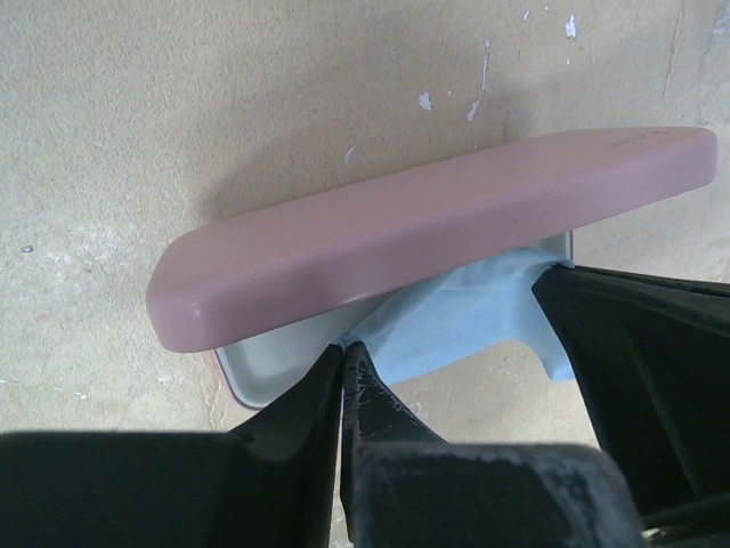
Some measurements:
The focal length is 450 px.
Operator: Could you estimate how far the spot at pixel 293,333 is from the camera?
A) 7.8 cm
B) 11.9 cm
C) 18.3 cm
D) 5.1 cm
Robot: C
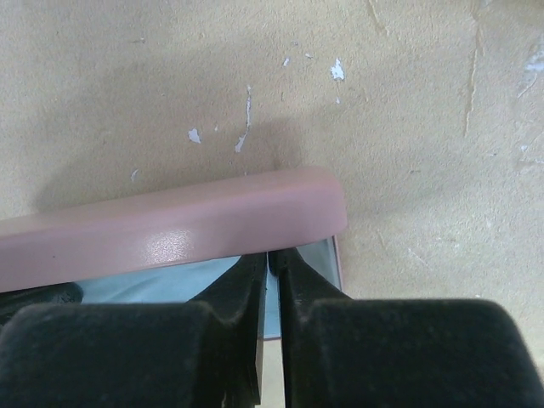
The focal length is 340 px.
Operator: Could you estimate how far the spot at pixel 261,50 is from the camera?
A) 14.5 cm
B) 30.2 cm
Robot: A
